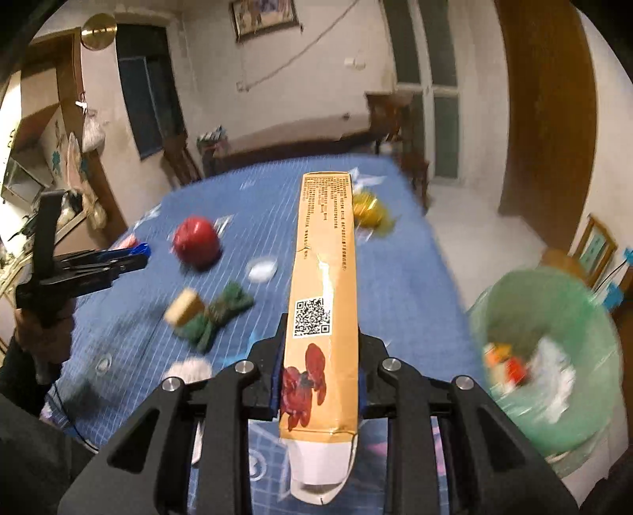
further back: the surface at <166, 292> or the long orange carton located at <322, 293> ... surface at <166, 292>
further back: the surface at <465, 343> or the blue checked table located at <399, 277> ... blue checked table located at <399, 277>
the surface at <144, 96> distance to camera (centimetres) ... 132.1
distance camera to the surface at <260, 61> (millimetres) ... 1634
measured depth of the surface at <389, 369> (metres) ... 0.076
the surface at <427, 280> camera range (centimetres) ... 26.9
